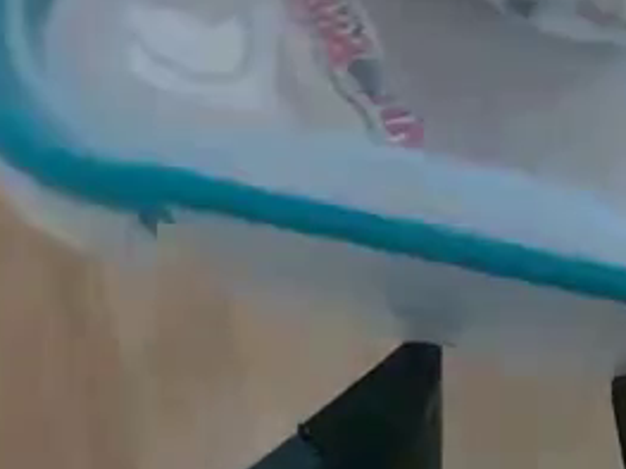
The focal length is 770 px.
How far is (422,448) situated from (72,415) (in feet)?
0.28

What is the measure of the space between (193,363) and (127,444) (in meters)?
0.02

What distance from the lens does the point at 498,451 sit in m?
0.14

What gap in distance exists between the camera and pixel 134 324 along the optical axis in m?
0.16

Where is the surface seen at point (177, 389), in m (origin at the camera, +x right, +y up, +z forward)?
(-0.024, -0.029, 0.149)

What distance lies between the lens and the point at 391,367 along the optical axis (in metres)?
0.09

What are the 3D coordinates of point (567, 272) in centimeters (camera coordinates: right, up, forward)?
(3.4, -0.5, 9.8)

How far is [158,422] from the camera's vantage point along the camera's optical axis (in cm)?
14.6

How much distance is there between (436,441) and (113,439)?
0.248 feet

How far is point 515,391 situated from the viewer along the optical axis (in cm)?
14.5

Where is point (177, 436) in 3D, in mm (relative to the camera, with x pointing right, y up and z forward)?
(-23, -36, 145)

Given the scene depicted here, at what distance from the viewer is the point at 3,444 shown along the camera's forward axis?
0.15 m

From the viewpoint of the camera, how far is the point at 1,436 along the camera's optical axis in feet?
0.48

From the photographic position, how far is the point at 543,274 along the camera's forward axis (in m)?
0.10

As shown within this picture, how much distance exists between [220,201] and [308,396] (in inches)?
2.14

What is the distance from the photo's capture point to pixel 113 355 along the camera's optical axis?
15.3cm
